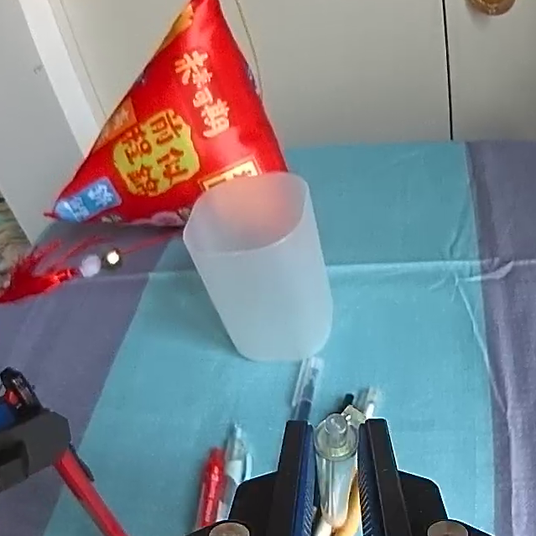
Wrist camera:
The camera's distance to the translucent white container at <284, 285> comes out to 273mm.
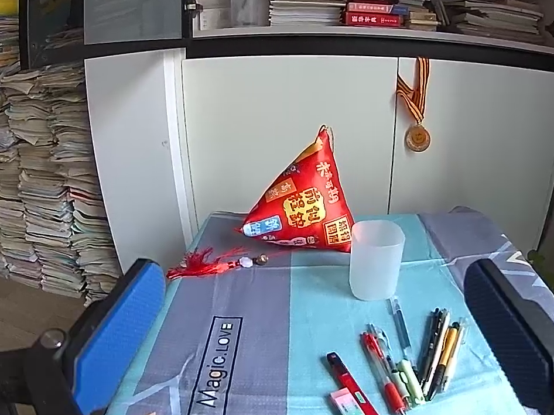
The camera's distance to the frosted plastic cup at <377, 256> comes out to 443mm.
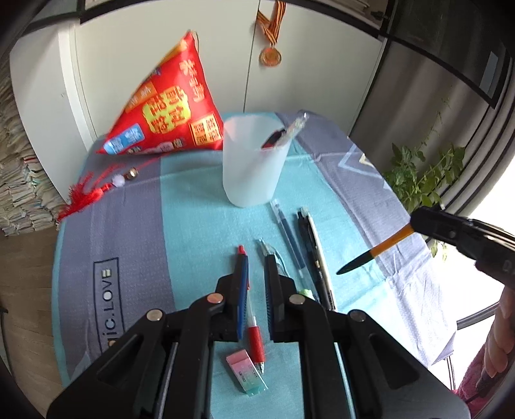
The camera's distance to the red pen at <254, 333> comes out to 159mm.
